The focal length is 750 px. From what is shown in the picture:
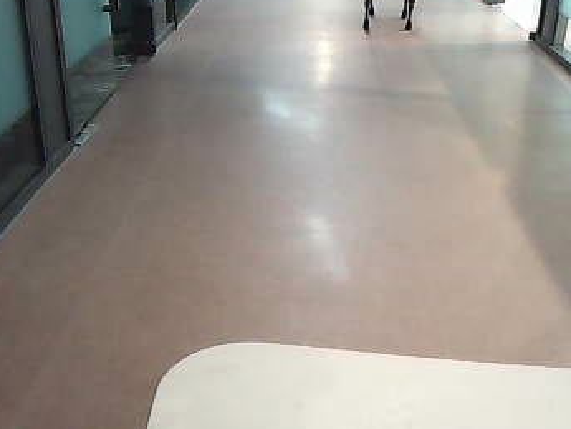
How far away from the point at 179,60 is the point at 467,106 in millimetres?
1663

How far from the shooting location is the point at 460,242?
228.7 centimetres

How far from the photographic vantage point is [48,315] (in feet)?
6.253

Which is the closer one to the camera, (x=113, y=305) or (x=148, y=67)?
(x=113, y=305)

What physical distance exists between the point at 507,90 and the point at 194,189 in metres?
1.967

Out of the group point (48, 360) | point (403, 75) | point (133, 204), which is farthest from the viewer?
point (403, 75)

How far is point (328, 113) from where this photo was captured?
3.447 m

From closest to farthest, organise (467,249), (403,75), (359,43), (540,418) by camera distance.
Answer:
(540,418) → (467,249) → (403,75) → (359,43)

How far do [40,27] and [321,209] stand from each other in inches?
45.94

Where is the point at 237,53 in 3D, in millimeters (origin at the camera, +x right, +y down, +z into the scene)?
(-279, -938, 4404)

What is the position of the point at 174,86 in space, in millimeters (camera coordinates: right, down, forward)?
(-552, -637, 3784)

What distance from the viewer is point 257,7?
18.076 feet

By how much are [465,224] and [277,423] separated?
211.2 centimetres

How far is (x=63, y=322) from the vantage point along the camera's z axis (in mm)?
1881

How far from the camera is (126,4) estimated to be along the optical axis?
425.3 cm

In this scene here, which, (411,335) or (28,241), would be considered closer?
(411,335)

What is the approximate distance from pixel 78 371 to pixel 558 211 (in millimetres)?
1643

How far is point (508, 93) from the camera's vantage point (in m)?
3.796

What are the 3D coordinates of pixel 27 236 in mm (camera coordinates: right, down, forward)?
(-776, 65, 2308)

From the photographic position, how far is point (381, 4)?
567.8 cm

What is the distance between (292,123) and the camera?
3.314 m

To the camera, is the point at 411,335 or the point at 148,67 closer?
the point at 411,335

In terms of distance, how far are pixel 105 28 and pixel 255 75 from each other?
2.646 feet
